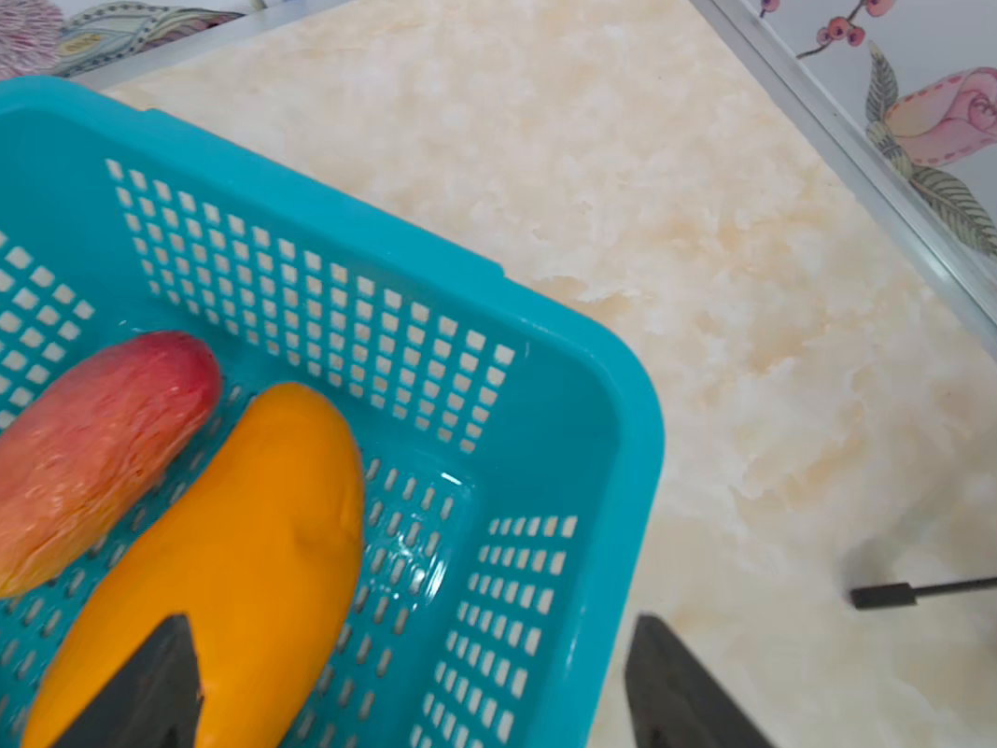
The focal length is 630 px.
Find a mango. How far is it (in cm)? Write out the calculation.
Location: (85, 450)
Edge pixels: (21, 413), (121, 516)
Apparent span = sqrt((121 - 21)**2 + (516 - 413)**2) = 144 px
Actual span ~ 5.1 cm
Distance from the camera = focal length * actual span / apparent span = 630 * 5.1 / 144 = 22.3 cm
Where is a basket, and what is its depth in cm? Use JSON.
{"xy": [73, 224], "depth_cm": 25.3}
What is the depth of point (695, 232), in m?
0.332
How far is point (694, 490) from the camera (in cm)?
28.1
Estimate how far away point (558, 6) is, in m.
0.393
